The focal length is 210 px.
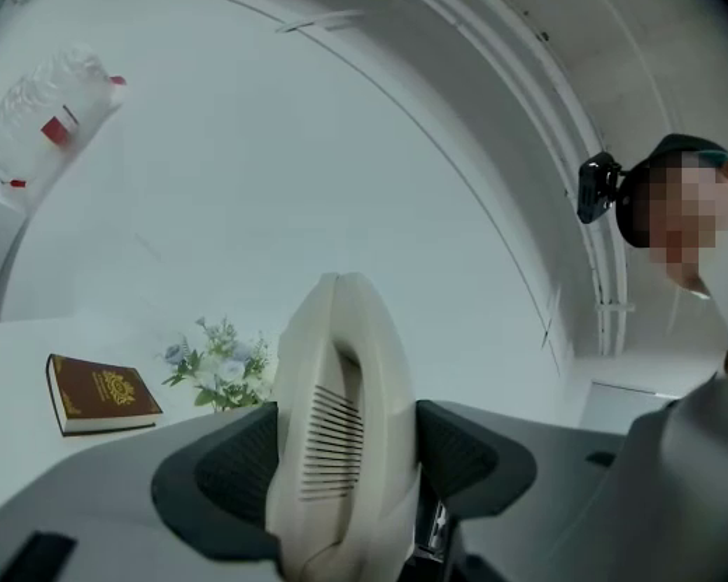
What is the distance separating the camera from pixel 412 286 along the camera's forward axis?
727 mm

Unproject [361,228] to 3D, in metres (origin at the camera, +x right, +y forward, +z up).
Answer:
(-0.005, 0.656, 0.198)

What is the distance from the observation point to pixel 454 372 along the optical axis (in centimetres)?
80.4

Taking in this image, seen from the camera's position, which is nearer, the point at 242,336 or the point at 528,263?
the point at 242,336

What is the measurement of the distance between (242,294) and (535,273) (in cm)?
159.8

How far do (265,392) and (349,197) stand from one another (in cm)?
58.9

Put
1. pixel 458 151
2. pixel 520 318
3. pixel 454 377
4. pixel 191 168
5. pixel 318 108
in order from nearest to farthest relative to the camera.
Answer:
pixel 191 168, pixel 318 108, pixel 454 377, pixel 458 151, pixel 520 318

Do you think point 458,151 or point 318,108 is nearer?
point 318,108

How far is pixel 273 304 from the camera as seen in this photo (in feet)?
1.741

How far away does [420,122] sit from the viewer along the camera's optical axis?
823 mm

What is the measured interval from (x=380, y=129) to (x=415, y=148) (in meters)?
0.169

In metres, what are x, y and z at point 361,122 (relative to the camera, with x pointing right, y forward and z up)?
(0.003, 0.690, 0.647)

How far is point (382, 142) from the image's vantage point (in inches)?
28.43

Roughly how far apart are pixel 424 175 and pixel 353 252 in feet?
1.577

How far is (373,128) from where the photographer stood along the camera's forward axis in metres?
0.709

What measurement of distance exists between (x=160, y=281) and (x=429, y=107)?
52.57 inches

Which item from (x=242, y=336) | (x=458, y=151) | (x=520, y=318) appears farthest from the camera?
(x=520, y=318)

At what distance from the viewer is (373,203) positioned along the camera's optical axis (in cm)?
68.1

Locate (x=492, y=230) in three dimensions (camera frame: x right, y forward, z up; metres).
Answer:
(0.650, 0.977, 0.308)

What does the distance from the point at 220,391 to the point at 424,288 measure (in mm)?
675

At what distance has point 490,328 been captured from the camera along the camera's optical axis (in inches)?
36.34

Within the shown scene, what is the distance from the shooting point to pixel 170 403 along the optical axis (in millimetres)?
378
